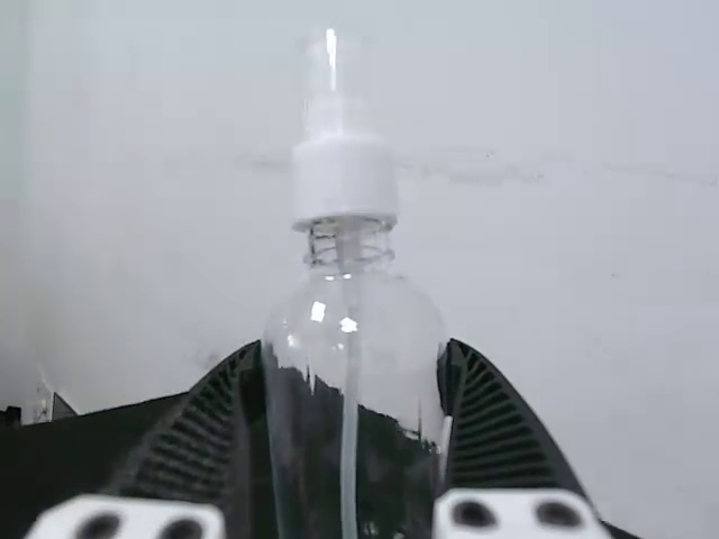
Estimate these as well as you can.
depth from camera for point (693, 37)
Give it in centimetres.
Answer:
33 cm
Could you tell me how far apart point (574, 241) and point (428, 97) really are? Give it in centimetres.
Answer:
17 cm
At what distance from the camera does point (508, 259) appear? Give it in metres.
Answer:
0.39 m
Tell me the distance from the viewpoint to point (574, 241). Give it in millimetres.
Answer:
361 mm
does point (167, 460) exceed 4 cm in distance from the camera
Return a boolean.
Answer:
true
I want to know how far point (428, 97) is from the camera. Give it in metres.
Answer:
0.43 m
